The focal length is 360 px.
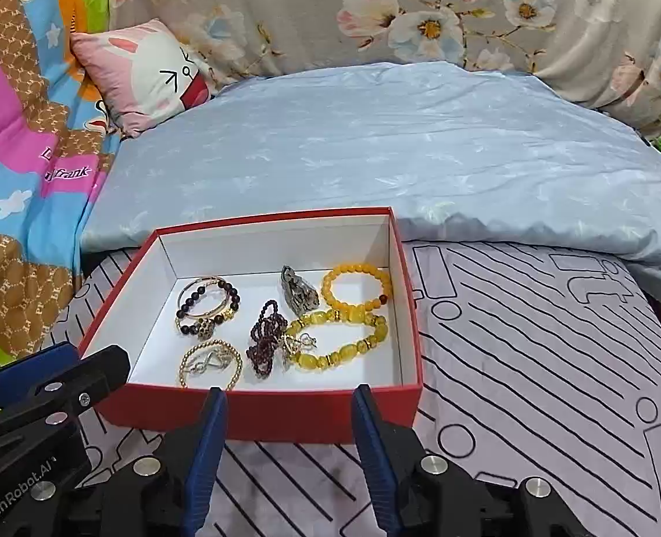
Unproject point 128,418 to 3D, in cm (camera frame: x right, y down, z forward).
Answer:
(-14.1, 10.4, 20.9)

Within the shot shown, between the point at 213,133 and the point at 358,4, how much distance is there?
59.9 centimetres

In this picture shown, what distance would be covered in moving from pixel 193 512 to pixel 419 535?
0.049m

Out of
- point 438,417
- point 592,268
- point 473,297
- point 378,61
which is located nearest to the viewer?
point 438,417

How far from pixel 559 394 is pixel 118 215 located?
1.714 ft

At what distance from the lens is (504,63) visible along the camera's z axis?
0.873 m

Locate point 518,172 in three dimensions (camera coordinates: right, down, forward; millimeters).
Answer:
(252, -132, 423)

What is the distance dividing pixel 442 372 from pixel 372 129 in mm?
443

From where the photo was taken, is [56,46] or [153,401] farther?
[56,46]

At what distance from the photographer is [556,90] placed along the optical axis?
2.755 feet

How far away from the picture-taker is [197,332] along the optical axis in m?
0.292

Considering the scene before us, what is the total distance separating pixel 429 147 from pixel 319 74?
612 millimetres

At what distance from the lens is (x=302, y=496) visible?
183mm

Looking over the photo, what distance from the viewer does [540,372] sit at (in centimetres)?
23.3

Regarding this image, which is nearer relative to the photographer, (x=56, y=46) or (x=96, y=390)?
(x=96, y=390)

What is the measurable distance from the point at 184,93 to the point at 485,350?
0.953m

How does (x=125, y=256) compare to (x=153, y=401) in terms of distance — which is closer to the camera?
(x=153, y=401)

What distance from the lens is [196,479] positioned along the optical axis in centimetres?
6.6

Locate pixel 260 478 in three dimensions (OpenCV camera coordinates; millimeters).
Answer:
(-41, 130, 193)

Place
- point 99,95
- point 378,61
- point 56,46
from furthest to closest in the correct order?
point 378,61, point 99,95, point 56,46

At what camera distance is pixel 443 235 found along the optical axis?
357mm

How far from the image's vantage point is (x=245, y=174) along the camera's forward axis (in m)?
0.461

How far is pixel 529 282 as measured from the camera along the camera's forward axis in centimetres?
31.1
